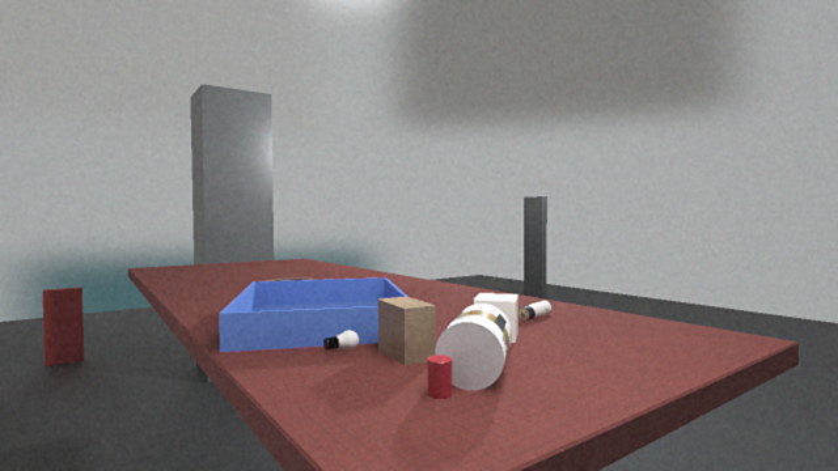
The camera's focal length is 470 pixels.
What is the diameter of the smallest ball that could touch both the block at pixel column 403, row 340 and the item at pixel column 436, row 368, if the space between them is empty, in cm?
7.6
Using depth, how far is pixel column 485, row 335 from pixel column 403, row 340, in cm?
10.8
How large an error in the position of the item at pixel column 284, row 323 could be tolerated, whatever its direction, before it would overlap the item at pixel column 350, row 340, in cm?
1.3
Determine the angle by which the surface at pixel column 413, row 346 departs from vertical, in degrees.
0
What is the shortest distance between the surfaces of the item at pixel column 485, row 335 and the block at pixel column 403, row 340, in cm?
1.8
